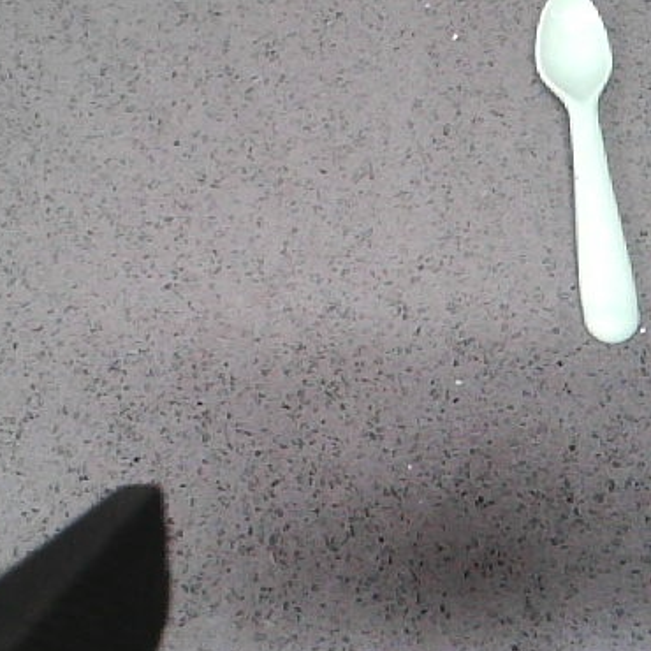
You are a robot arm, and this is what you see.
### Along the gripper's pointing direction, how far is the fingertip plane from the small spoon?
29.5 cm.

### Which way is the small spoon from the fingertips, left or right, and how far?
Right by 6.3 cm.

### To aim straight at the small spoon, how far up or down in the gripper's frame should the gripper travel?
Up by 3.9 cm.

